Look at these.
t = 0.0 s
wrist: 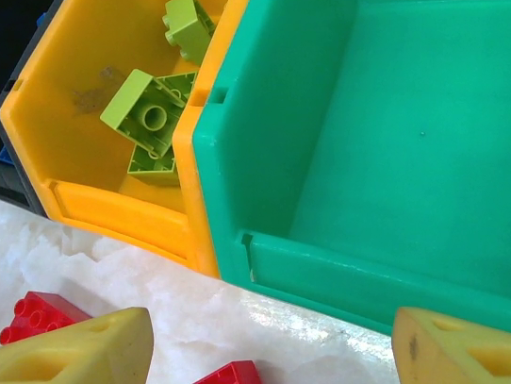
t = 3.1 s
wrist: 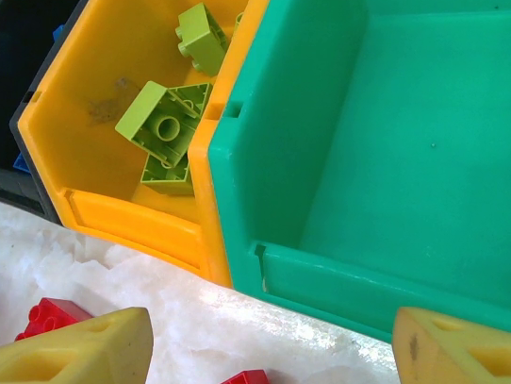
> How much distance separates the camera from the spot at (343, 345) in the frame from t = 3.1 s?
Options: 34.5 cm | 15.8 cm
15.8 cm
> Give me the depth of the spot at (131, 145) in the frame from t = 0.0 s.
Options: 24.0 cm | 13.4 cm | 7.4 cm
24.0 cm
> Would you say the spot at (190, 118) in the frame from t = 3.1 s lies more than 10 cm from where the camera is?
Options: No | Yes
Yes
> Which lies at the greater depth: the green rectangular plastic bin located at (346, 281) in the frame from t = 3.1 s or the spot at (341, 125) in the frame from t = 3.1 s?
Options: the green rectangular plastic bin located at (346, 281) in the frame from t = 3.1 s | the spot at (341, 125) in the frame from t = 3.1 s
the spot at (341, 125) in the frame from t = 3.1 s
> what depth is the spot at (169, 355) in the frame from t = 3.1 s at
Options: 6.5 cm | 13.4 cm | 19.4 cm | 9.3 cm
19.4 cm
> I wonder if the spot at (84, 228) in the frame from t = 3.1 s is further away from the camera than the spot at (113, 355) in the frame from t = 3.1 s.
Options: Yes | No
Yes
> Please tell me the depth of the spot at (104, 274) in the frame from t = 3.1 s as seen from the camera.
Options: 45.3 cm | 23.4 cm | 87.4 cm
23.4 cm
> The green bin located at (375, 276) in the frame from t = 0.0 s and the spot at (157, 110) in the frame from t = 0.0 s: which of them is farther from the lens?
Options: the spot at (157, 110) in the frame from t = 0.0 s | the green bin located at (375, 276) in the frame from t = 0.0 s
the spot at (157, 110) in the frame from t = 0.0 s
